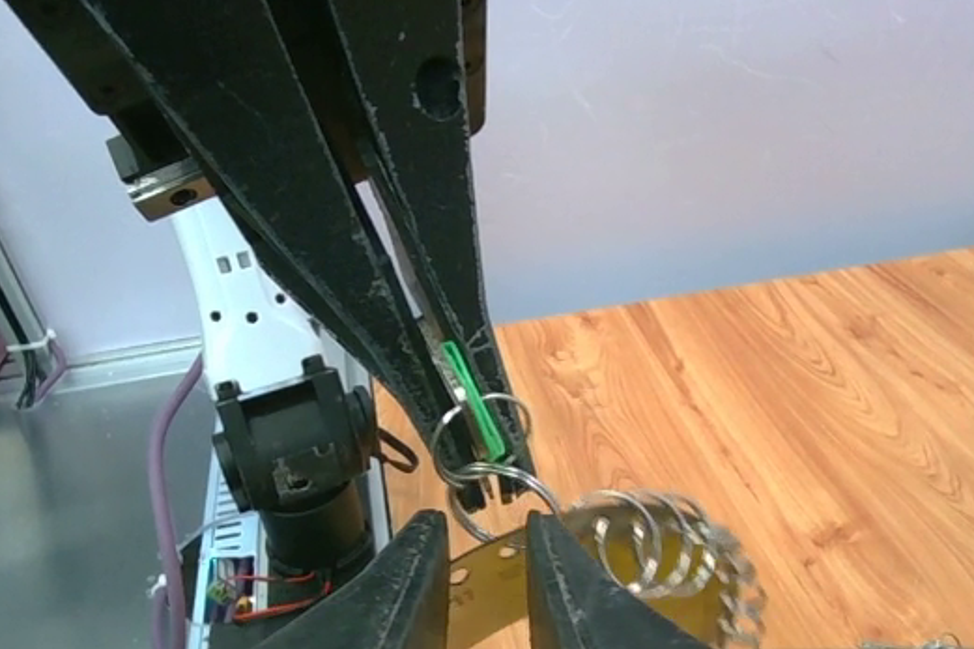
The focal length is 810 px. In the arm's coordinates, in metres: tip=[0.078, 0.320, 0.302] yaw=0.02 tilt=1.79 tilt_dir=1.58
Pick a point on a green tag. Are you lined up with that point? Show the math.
Green tag: at (496, 449)
Spot straight below the gripper: below the image
Offset right in the image: about 0.007 m
Offset up in the image: about 0.006 m
Image right, in the arm's axes = (cos(yaw), sin(yaw)) = (cos(0.02), sin(0.02)) = (1.000, 0.020)
Image up, in the arm's axes = (-sin(yaw), cos(yaw)) = (-0.020, 1.000)
Move = offset right * image right + offset up * image up = 0.007 * (1.000, 0.020) + 0.006 * (-0.020, 1.000) = (0.007, 0.006) m
New position = tip + move = (0.078, 0.320) + (0.007, 0.006) = (0.085, 0.326) m
Length of the move = sqrt(0.007^2 + 0.006^2) = 0.009 m
Lined up (within 0.02 m)? 0.009 < 0.02, so yes
